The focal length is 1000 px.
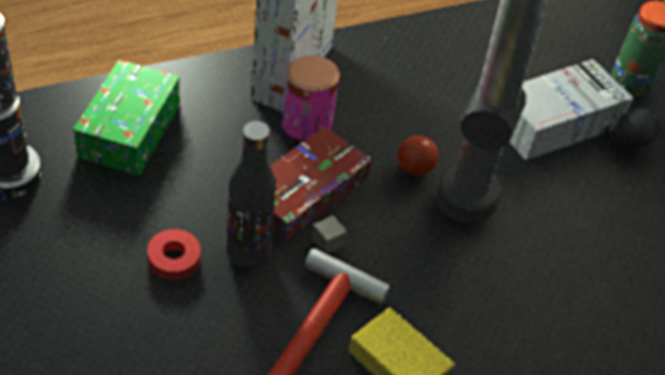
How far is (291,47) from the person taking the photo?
1.439m

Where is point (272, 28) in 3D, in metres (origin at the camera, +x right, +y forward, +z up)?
(-0.087, 1.428, 0.225)

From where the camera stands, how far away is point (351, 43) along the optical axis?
1.654 m

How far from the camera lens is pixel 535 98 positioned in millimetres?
1515

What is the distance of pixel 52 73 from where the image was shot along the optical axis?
8.835 ft

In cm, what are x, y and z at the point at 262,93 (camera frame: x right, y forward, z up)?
(-10.8, 152.8, 14.2)

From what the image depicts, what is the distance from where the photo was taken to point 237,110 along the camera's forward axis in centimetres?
152.8

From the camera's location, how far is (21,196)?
136.6 cm

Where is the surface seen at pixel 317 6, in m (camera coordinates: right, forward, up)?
(-0.025, 1.482, 0.265)

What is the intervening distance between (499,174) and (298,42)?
0.344m

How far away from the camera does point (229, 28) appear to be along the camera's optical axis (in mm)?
2882

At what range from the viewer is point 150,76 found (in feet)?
4.840

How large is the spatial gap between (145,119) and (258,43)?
19.9 centimetres

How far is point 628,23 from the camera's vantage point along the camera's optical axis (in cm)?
174.6
